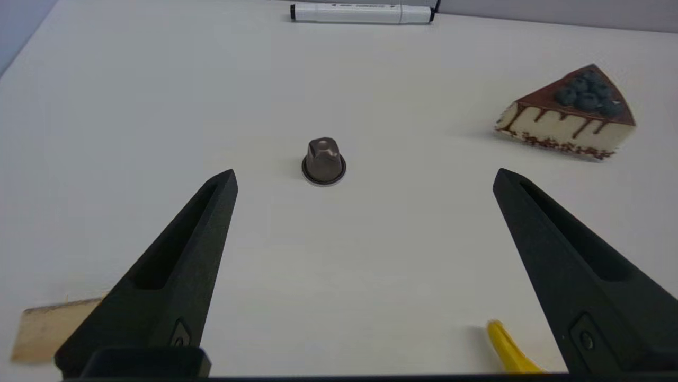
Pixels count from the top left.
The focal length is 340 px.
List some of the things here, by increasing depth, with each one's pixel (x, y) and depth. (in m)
- light brown wooden block: [42, 330], 0.192 m
- chocolate blueberry cake slice: [582, 112], 0.261 m

